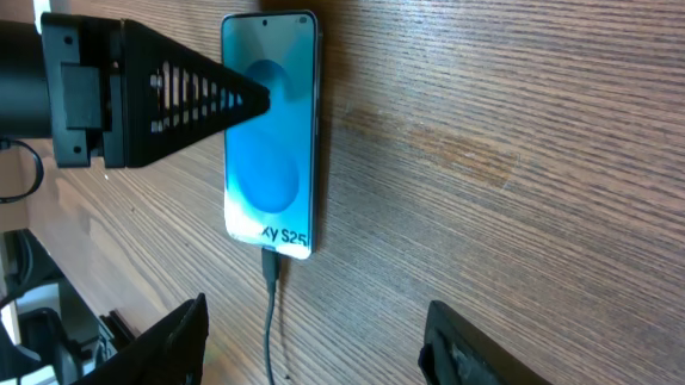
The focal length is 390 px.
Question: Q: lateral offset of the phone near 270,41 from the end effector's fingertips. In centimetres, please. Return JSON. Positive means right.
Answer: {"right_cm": -2.7}

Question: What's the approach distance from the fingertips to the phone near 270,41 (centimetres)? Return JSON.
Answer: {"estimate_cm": 16.0}

